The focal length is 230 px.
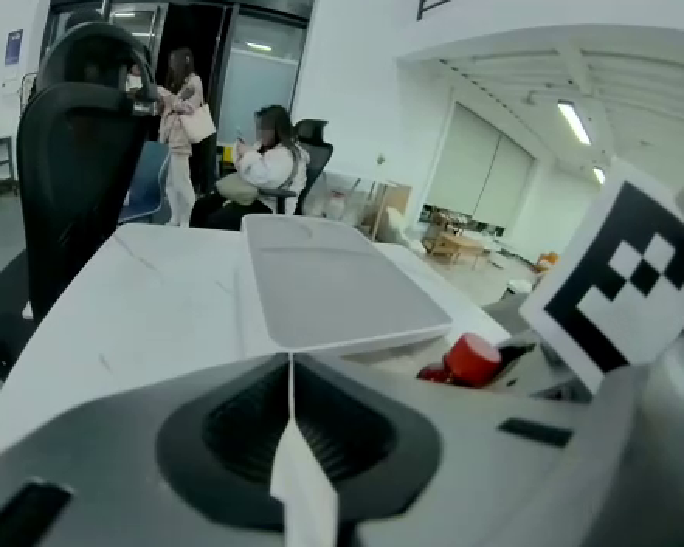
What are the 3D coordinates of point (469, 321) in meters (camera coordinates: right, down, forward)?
(0.232, 0.090, 0.418)

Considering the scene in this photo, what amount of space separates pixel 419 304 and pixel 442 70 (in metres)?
4.018

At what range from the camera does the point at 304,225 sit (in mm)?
345

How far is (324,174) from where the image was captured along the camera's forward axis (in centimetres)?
252.3

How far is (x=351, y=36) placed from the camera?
1.991 meters

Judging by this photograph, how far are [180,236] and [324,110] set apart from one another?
2782 mm

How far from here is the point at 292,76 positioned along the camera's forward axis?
2224mm

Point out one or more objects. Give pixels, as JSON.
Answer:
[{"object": "red cap", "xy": [470, 357]}]

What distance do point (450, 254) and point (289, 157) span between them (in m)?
3.589

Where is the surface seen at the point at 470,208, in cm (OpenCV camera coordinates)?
(265.9, -124.7, 451.7)

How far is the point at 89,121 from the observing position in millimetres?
191

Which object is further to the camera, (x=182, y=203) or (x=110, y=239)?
(x=182, y=203)

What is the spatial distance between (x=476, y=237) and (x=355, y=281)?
527.2 centimetres

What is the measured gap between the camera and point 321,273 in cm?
25.0

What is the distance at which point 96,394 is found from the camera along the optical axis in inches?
4.93

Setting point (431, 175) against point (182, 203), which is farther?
point (431, 175)

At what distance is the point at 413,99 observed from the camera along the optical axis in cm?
273.0

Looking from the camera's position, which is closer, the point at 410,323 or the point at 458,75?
the point at 410,323
